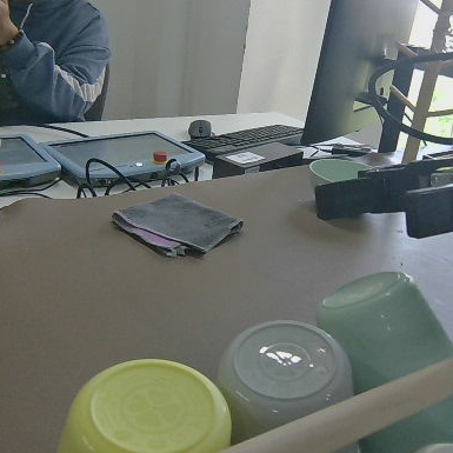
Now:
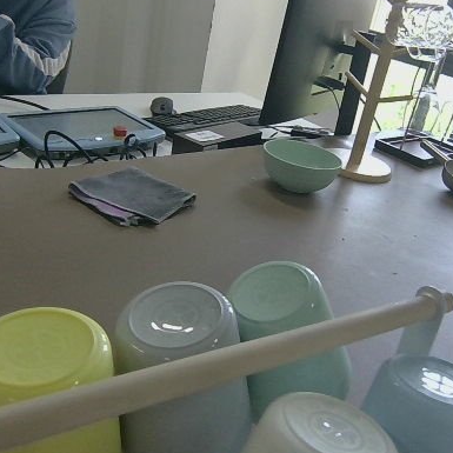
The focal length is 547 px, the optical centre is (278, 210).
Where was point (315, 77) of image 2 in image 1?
[357, 92]
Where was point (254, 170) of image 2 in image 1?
[300, 191]
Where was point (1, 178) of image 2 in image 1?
[44, 209]
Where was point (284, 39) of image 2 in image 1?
[325, 55]
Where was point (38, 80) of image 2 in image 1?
[77, 107]
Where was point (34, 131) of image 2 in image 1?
[75, 159]
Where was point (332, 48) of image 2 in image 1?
[373, 63]
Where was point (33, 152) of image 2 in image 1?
[75, 180]
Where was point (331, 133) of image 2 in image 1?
[374, 150]
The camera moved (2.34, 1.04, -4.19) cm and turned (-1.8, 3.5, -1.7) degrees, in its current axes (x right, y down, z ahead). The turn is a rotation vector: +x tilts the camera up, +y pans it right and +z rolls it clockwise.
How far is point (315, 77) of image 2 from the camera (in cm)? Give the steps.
In image 1: (357, 92)
Lens distortion: small
Without the rotation = (357, 92) rotated by (1.8, -3.5, 1.7) degrees = (327, 77)
Shift in x = 327 − 315 = 12 px
Pixels from centre = 327 − 278 = 49 px
Depth = (focal length × move right − pixels from centre × move ahead) ÷ shift = (547 × 2.34 − 49 × (-4.19)) ÷ 12 = (1279.98 − (-205.31)) ÷ 12 = 1485.29 ÷ 12 = 123.8 cm
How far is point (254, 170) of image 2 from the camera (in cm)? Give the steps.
In image 1: (300, 191)
Lens distortion: small
Without the rotation = (300, 191) rotated by (1.8, -3.5, 1.7) degrees = (267, 174)
Shift in x = 267 − 254 = 13 px
Pixels from centre = 267 − 278 = -11 px
Depth = (focal length × move right − pixels from centre × move ahead) ÷ shift = (547 × 2.34 − (-11) × (-4.19)) ÷ 13 = (1279.98 − 46.09) ÷ 13 = 1233.89 ÷ 13 = 94.9 cm
